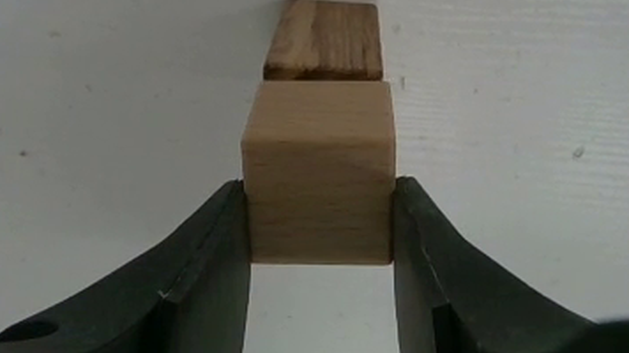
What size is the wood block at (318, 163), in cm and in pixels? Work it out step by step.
True size ~ 4.0 cm
Edge pixels: (318, 82), (318, 262)
Size in pixels = 262 - 82 = 180 px
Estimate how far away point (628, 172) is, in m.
0.25
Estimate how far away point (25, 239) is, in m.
0.26
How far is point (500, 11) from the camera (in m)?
0.22
